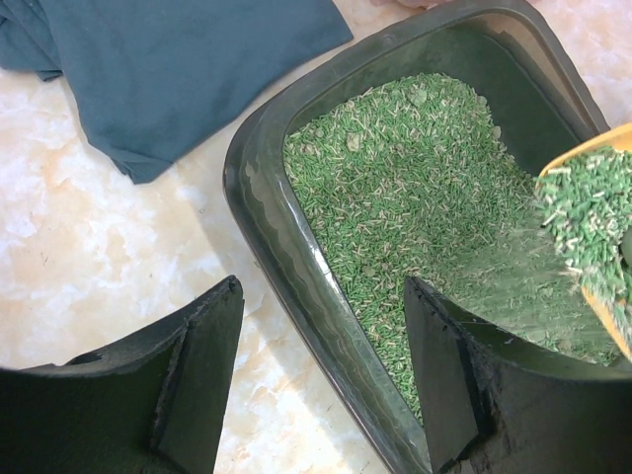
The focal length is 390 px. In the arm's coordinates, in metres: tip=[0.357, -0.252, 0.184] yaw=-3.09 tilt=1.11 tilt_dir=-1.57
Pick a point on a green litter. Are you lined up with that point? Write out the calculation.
Green litter: at (409, 185)
Spot straight below the gripper: (310, 301)
Offset right in the image: about 0.081 m
Offset up in the image: about 0.096 m
Image right, in the arm's axes = (cos(yaw), sin(yaw)) = (cos(-3.09), sin(-3.09)) = (-0.999, -0.052)
Image up, in the arm's axes = (-sin(yaw), cos(yaw)) = (0.052, -0.999)
Move = offset right * image right + offset up * image up = 0.081 * (-0.999, -0.052) + 0.096 * (0.052, -0.999) = (-0.076, -0.100) m
New position = tip + move = (0.357, -0.252) + (-0.076, -0.100) = (0.281, -0.352) m
Distance to move = sqrt((-0.076)^2 + (-0.100)^2) = 0.126 m
Lined up (within 0.02 m)? 0.126 >= 0.02, so no
